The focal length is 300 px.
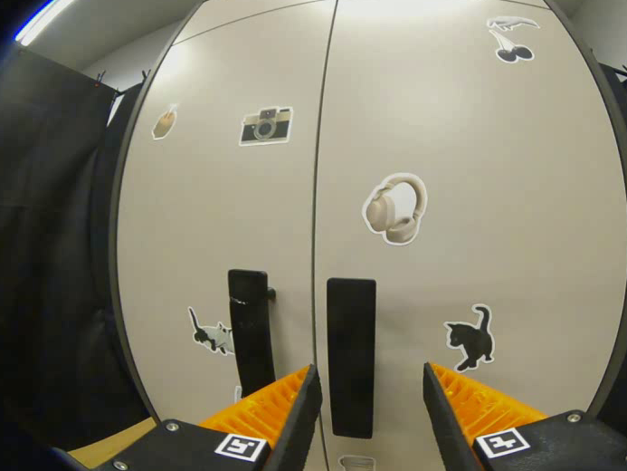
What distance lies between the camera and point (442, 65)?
186 mm

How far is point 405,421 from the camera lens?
0.607 feet

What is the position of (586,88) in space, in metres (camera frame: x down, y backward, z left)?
(-0.154, -0.136, -0.232)

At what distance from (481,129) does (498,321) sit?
0.162 m

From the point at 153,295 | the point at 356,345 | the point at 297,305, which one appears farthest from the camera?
the point at 153,295

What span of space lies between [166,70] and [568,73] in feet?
1.632

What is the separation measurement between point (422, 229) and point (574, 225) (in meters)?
0.121

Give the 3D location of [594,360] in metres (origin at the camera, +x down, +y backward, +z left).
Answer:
(0.123, -0.130, -0.222)

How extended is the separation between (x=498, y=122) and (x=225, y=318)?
0.290 metres

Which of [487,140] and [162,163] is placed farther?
[162,163]

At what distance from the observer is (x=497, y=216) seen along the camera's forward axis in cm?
17.1

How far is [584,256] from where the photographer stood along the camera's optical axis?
0.469 feet

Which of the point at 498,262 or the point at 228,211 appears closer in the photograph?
the point at 498,262

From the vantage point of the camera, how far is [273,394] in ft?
0.394

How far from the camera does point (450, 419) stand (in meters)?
0.084

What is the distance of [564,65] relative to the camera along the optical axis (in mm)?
143

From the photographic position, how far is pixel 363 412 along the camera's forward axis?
16.5 centimetres

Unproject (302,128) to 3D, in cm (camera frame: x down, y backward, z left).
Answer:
(-10.0, -22.5, 1.2)

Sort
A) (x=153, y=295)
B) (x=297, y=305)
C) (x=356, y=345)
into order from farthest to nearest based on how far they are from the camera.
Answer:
(x=153, y=295) → (x=297, y=305) → (x=356, y=345)

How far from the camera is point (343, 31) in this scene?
221 millimetres

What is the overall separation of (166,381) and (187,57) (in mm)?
465

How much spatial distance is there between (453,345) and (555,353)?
3.47 inches
